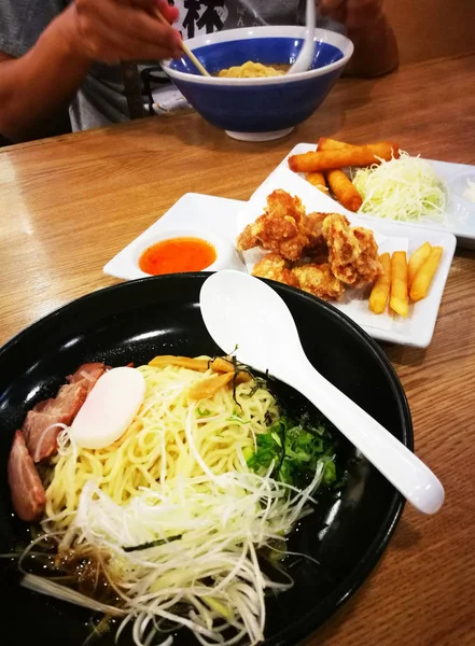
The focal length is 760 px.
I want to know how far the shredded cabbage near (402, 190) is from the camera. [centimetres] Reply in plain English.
The shredded cabbage near (402, 190) is at a depth of 59.9 centimetres.
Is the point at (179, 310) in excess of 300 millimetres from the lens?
yes
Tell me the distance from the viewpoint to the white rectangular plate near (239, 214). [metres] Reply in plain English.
The camera sees the white rectangular plate near (239, 214) at a depth of 0.575 metres.
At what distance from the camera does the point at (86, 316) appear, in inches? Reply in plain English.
The point at (86, 316) is at a depth of 18.8 inches.
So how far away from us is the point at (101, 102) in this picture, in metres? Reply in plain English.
The range from the camera to the point at (101, 102) is 0.887 metres.
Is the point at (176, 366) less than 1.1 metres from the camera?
yes
